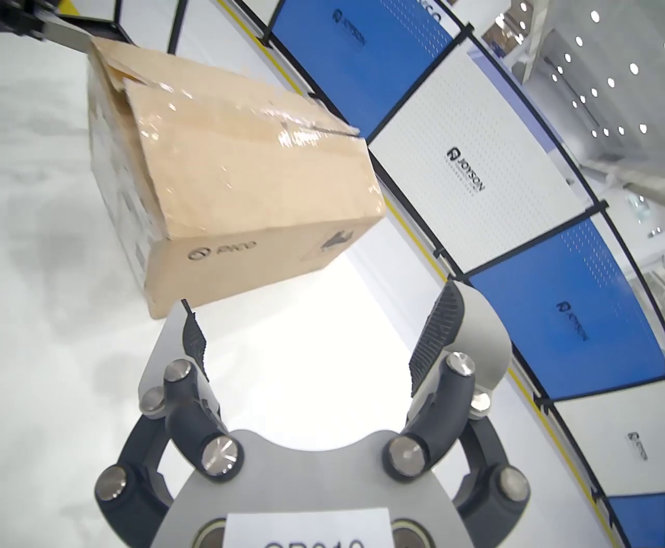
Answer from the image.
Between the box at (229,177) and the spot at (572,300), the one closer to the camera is the box at (229,177).
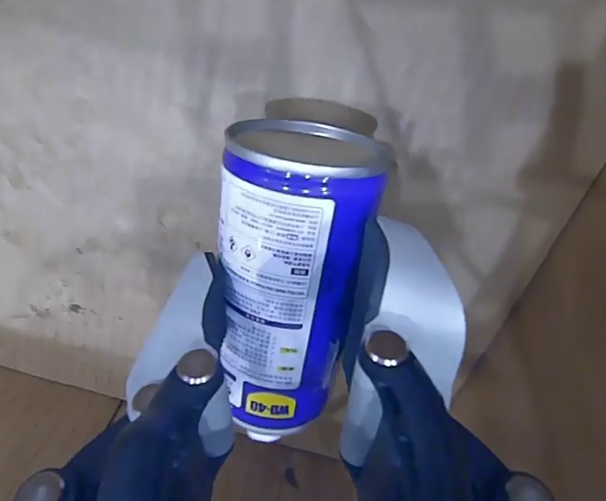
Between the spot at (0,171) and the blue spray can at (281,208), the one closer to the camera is the blue spray can at (281,208).
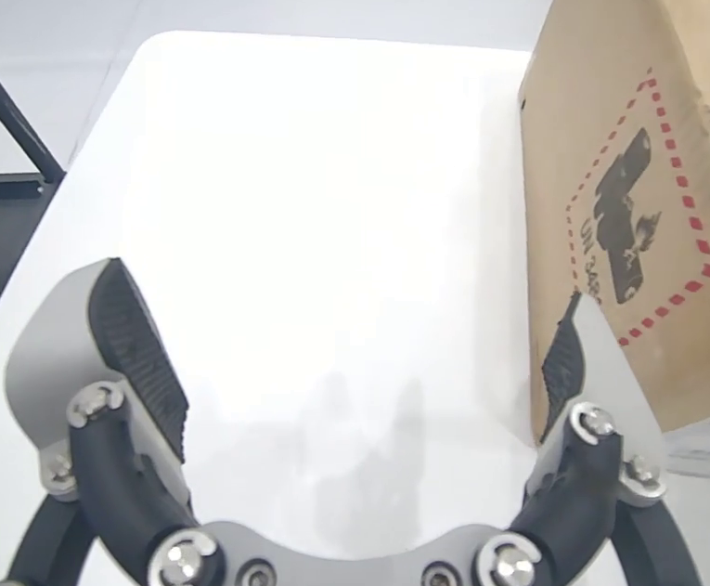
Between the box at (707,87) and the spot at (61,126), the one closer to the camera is the box at (707,87).
